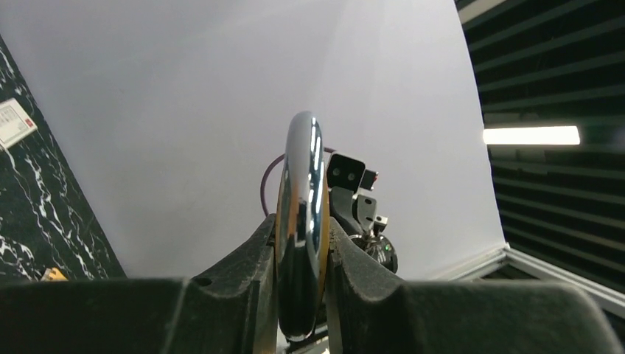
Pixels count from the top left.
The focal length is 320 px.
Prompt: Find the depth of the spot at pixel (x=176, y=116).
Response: I'd say 0.713m.

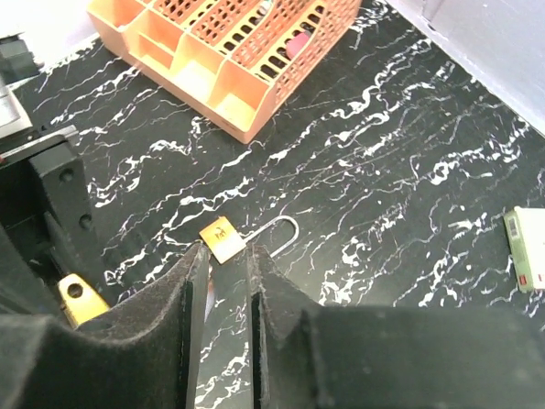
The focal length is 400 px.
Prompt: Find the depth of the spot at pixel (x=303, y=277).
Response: I'd say 0.574m.

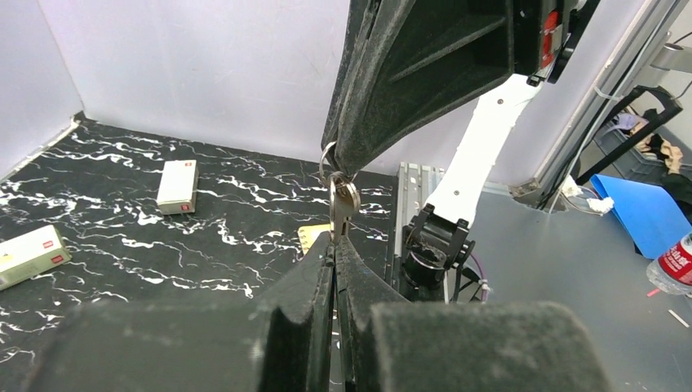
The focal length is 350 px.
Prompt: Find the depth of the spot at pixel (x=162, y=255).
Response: I'd say 0.554m.

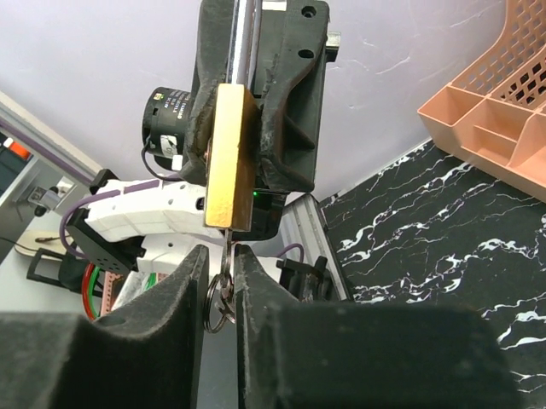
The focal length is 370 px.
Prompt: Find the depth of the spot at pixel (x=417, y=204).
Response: I'd say 0.643m.

